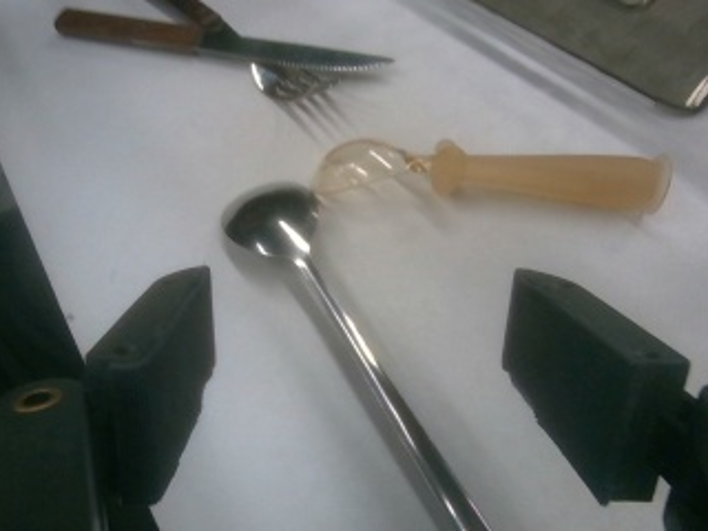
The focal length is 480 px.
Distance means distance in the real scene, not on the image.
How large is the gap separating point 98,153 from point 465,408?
19.7cm

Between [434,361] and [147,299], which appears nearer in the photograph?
[147,299]

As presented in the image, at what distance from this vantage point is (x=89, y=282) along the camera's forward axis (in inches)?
7.27

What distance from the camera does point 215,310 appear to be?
0.175 meters

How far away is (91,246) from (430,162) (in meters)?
0.142

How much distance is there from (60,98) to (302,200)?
162 millimetres

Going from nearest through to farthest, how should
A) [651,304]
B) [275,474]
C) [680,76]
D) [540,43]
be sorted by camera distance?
[275,474], [651,304], [680,76], [540,43]

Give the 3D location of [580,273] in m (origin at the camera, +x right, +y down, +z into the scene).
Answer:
(0.079, 0.003, 0.175)

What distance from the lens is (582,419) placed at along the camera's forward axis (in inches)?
3.19

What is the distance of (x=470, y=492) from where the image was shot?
141 mm

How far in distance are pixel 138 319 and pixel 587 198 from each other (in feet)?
0.529

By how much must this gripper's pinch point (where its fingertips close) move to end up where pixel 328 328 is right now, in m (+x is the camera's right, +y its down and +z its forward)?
(-0.009, 0.015, 0.056)

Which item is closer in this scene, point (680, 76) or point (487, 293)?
point (487, 293)

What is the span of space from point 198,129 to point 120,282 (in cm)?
8.4

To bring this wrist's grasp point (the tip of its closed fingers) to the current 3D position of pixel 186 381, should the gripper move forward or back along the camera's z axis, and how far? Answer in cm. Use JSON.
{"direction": "back", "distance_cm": 3.1}

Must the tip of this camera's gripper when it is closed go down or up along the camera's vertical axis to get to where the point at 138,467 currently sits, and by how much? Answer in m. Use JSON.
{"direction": "down", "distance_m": 0.023}

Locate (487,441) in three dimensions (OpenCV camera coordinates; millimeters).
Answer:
(40, 53, 148)

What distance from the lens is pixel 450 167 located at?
18.2 centimetres

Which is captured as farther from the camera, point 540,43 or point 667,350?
point 540,43

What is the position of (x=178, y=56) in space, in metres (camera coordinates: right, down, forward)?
(-0.096, -0.114, 0.255)

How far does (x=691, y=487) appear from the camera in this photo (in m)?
0.067

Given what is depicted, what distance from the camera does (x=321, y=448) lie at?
149mm

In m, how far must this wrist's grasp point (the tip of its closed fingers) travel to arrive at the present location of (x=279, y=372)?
0.063

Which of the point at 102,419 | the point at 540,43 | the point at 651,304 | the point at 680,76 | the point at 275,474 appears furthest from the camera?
the point at 540,43

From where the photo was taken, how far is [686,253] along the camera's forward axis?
17.6 centimetres

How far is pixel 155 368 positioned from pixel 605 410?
0.068 meters

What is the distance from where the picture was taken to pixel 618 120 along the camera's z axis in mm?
209
